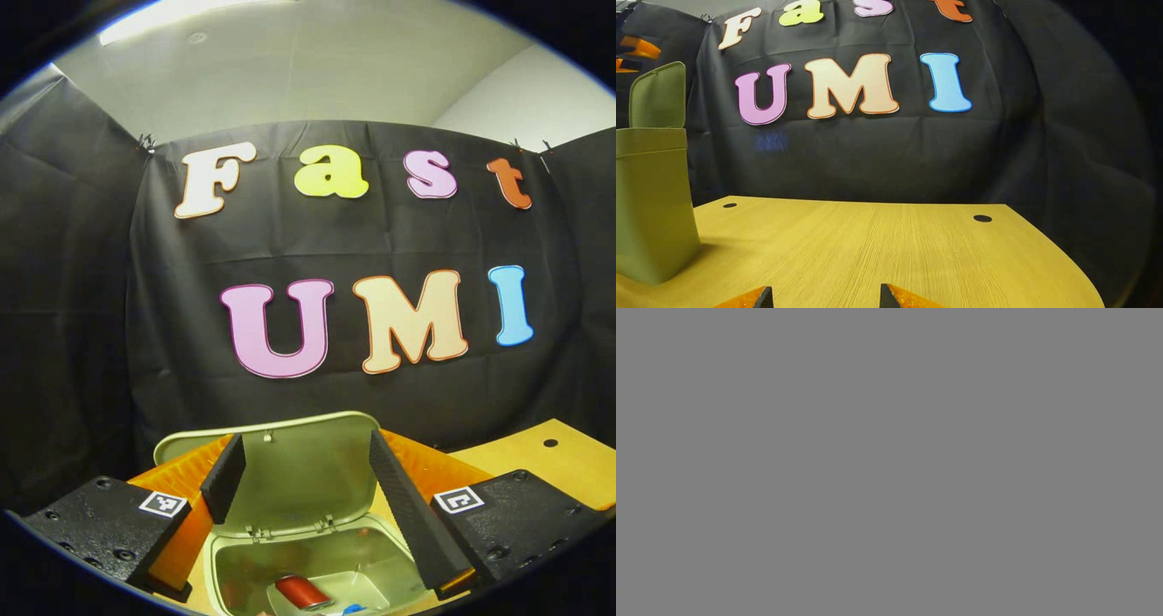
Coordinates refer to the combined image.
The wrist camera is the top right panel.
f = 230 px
What's the depth to the table seen at [869, 262]?

Around 34.8 cm.

Taking depth into account, what's the distance between the garbage bin seen at [639, 213] and the table seen at [869, 262]?

Around 40.0 cm.

Work out how far the spot at [960, 90] is from the spot at [960, 301].

Around 76.8 cm.

For this image, determine the depth of the spot at [960, 301].

Around 24.2 cm.

Which of these two is further from the camera: the garbage bin seen at [639, 213], the spot at [875, 100]?

The spot at [875, 100].

Between the spot at [859, 72] and the spot at [685, 281], which is nearer the lens?

The spot at [685, 281].

By what amount is the spot at [731, 110] deeper than the spot at [732, 225]?

Around 39.9 cm.

How far do you reckon the spot at [859, 72] is from the spot at [875, 100]?

Around 15.0 cm.

